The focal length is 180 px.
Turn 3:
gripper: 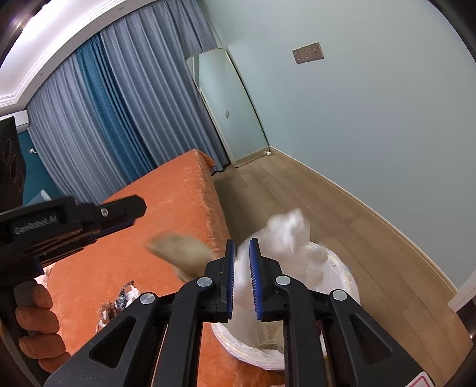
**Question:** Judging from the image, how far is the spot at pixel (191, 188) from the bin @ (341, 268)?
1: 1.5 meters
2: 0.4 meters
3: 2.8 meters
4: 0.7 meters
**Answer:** 4

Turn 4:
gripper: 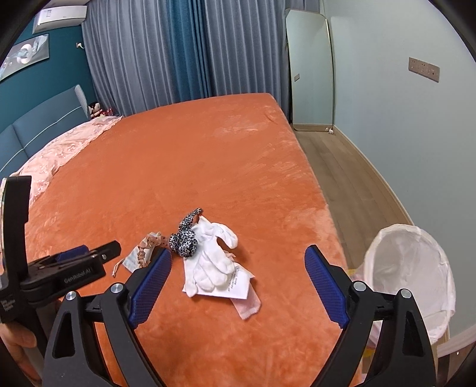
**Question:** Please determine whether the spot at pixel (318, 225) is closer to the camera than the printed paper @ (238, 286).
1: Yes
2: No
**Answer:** 2

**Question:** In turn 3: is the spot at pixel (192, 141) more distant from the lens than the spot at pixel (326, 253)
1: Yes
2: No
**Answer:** 1

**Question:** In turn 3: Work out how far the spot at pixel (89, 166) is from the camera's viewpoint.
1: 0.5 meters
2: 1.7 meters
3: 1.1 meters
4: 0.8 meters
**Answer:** 2

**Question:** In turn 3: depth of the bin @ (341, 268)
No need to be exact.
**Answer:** 0.3 meters

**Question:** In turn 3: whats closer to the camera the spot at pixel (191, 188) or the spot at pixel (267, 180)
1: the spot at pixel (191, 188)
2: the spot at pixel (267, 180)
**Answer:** 1

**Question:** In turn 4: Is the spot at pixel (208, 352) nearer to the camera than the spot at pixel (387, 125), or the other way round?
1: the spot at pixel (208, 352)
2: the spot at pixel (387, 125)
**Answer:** 1

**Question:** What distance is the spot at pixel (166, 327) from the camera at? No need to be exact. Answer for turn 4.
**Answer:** 0.2 meters

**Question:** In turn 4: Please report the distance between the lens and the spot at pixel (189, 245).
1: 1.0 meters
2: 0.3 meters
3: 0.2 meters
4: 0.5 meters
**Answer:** 2

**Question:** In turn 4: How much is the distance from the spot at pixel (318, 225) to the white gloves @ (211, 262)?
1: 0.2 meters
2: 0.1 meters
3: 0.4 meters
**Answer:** 1

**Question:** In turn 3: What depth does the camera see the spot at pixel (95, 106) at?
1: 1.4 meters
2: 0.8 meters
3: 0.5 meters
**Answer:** 1

